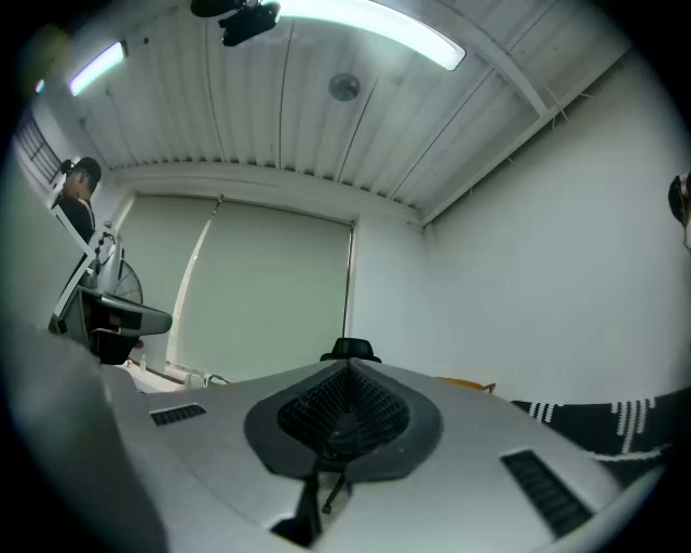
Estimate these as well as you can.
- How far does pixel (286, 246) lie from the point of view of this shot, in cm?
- Measured from the camera, pixel (286, 246) is 191.1 cm away.
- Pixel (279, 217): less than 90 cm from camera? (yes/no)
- No.
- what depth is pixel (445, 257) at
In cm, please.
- Looking through the camera, pixel (445, 257) is about 202.9 cm away.
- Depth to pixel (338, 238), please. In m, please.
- The range from the camera to pixel (338, 238) is 2.159 m.
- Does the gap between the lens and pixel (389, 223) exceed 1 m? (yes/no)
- Yes.
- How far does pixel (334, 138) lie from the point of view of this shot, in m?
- The estimated depth of pixel (334, 138) from the camera is 1.466 m.
